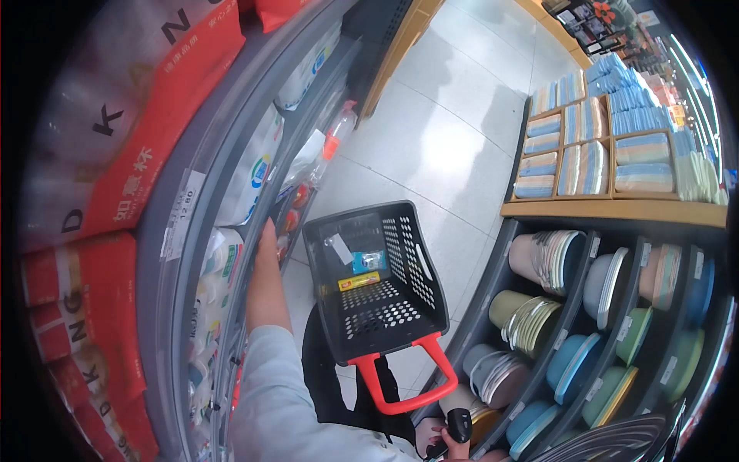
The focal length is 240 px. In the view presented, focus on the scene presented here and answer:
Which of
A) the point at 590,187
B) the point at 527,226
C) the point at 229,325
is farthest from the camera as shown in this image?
the point at 527,226

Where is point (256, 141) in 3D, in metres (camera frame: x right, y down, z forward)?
(-0.229, -0.185, 0.369)

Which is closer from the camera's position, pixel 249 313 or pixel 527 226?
pixel 249 313

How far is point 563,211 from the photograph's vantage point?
37.72 inches

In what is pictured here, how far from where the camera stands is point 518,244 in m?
1.29

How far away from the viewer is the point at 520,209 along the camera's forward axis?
1.28m

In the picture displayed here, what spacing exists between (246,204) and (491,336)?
150.3 centimetres

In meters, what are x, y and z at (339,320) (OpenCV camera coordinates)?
(-0.166, 0.319, 0.924)

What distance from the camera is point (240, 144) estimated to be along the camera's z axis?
8.69 inches

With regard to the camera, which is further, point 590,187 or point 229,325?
point 590,187

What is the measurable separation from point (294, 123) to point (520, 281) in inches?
55.77

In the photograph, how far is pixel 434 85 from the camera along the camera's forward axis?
1.29m

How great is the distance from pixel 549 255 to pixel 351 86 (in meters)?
1.23

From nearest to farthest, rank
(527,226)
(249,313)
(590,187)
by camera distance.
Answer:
(249,313), (590,187), (527,226)

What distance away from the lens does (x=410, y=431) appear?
558 millimetres

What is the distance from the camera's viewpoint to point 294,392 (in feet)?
0.78

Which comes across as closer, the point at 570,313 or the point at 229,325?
the point at 229,325

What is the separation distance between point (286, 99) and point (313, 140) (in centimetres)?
12.1

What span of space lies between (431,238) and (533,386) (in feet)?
3.33

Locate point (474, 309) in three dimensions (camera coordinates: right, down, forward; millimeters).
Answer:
(608, 435, 1414)

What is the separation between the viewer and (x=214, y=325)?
427mm

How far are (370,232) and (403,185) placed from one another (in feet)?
1.13

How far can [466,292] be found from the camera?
1.49m
